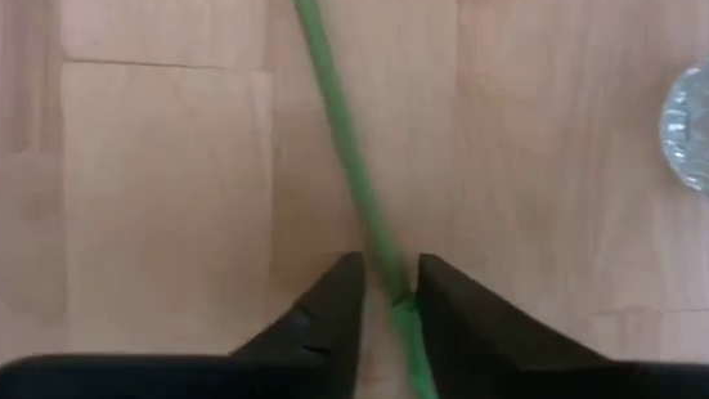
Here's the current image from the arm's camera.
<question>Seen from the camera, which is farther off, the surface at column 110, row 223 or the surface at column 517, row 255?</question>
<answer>surface at column 517, row 255</answer>
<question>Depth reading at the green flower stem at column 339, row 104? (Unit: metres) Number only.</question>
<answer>0.098</answer>
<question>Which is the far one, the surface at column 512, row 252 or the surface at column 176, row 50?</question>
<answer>surface at column 512, row 252</answer>
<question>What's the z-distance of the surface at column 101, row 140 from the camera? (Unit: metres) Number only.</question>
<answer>0.089</answer>
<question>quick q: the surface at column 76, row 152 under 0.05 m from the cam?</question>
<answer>Nope</answer>
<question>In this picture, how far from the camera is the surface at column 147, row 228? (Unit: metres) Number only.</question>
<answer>0.093</answer>
